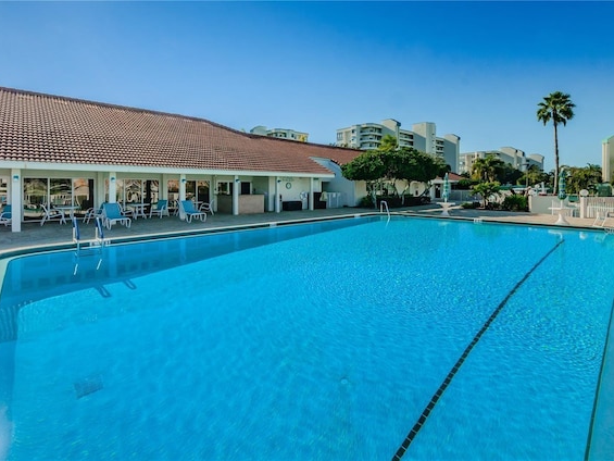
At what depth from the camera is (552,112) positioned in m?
36.2

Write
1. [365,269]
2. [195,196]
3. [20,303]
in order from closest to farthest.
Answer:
[20,303] < [365,269] < [195,196]

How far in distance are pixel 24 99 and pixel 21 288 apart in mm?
15579

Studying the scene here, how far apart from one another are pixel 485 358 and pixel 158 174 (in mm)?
18444

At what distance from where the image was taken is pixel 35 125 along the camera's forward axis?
51.8 ft

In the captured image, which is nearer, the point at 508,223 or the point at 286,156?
the point at 508,223

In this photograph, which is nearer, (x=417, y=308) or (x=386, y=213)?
(x=417, y=308)

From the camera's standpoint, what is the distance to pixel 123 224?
15.9 meters

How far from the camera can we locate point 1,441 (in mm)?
3151

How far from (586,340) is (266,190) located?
19524mm

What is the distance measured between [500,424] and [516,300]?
176 inches

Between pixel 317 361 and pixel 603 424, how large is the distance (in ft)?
9.21

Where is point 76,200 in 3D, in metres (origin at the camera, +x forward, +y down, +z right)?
(17.01, -1.35, -10.38)

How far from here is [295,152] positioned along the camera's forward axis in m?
29.1

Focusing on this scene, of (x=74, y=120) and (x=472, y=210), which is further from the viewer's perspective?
(x=472, y=210)

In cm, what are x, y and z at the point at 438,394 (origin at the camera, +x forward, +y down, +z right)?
(413, 174, 140)

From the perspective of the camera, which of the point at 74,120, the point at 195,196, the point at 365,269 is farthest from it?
the point at 195,196

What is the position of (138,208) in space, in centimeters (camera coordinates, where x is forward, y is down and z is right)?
(1867, -110, -830)

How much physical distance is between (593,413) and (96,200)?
18.9 m

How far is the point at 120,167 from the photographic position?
15.4 meters

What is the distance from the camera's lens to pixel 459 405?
394 cm

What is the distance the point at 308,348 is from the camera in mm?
5167

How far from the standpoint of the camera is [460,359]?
493cm
